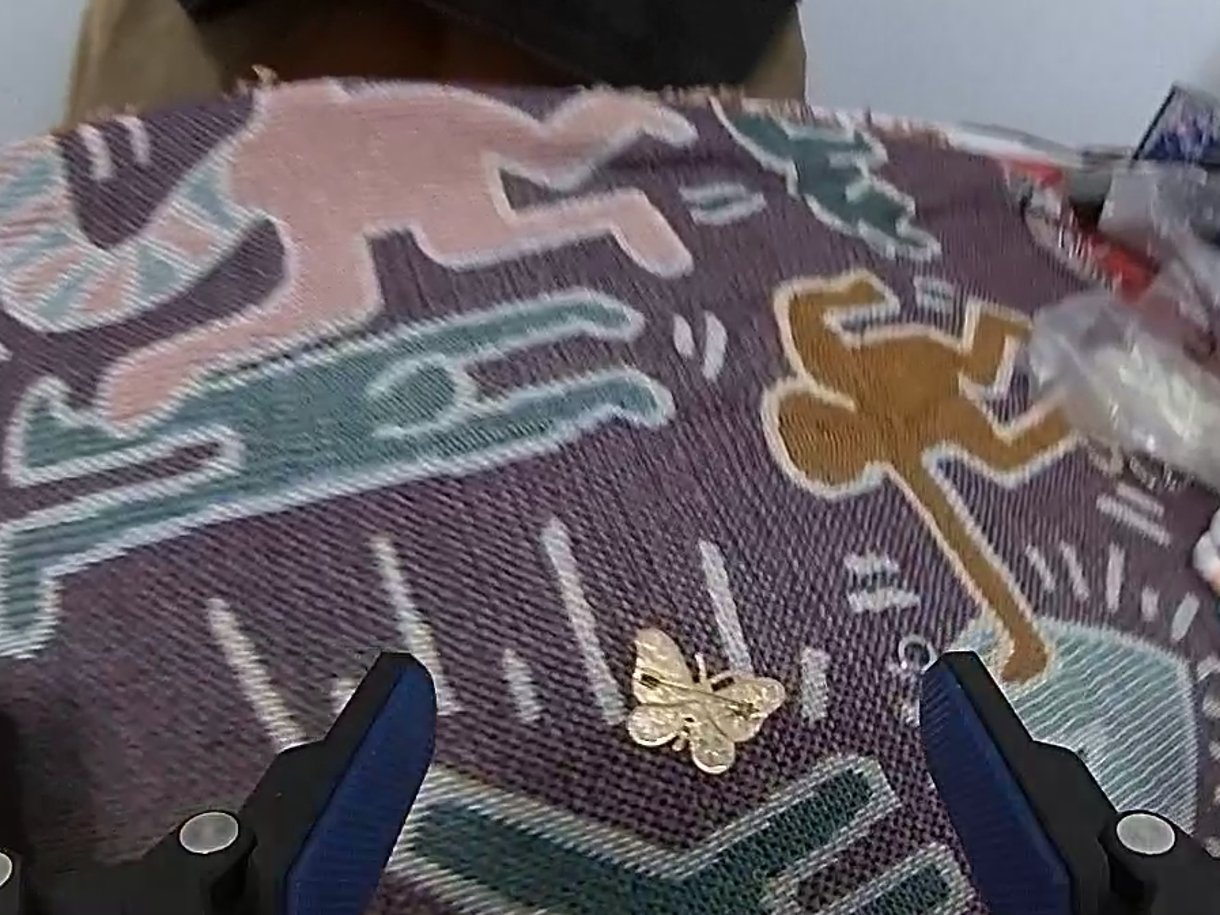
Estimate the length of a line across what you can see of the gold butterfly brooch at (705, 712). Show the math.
Physical size ≈ 3.6 cm
Edges: (631, 679), (757, 735)
Size in the image = √((757 - 631)² + (735 - 679)²) = 138 px
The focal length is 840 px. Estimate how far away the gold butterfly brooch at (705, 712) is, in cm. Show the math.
Distance from the camera = focal length × physical size / size in the image = 840 × 3.6 / 138 = 21.9 cm
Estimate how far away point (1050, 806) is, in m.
0.08
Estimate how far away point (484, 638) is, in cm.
20.8
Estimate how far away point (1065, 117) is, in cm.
84.8
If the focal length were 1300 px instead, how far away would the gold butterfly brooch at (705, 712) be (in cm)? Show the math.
Distance from the camera = focal length × physical size / size in the image = 1300 × 3.6 / 138 = 33.9 cm
